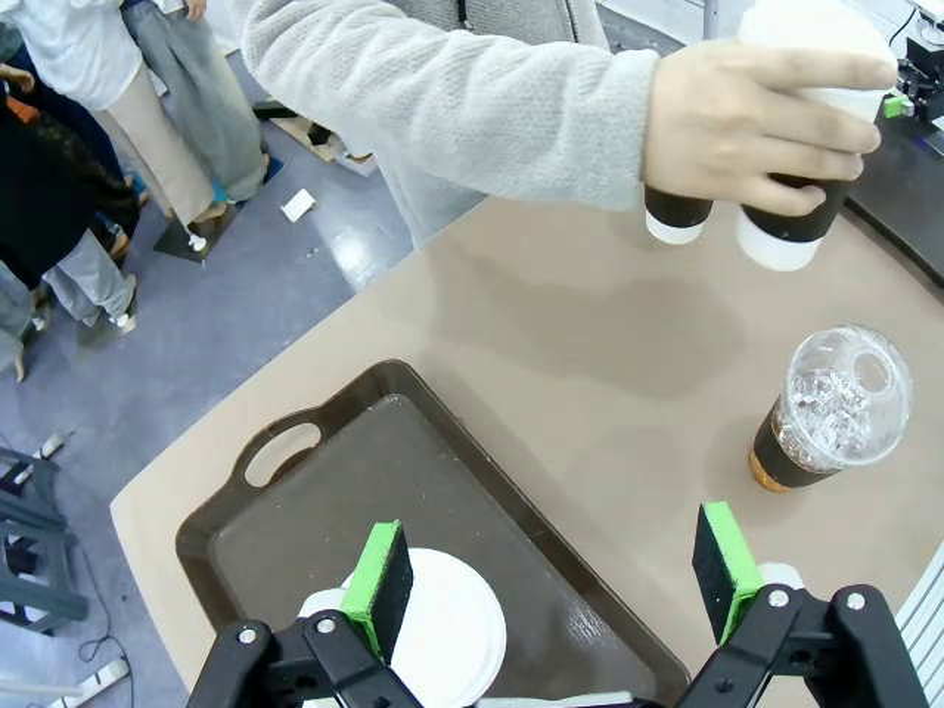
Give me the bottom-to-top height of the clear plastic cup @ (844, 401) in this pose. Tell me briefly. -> The clear plastic cup @ (844, 401) stands 16.7 cm high.
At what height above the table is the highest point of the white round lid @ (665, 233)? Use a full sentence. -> The top of the white round lid @ (665, 233) is 2.0 cm above the table.
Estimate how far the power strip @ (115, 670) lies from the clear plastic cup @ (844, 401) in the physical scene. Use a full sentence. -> In the real scene, the clear plastic cup @ (844, 401) and the power strip @ (115, 670) are separated by 186.5 cm, point to point.
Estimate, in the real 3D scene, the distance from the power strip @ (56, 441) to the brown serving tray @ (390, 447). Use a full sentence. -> Taking depth into account, the power strip @ (56, 441) and the brown serving tray @ (390, 447) are 191.5 cm apart.
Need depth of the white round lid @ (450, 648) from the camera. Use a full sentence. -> The z-distance from the camera to the white round lid @ (450, 648) is 23.1 cm.
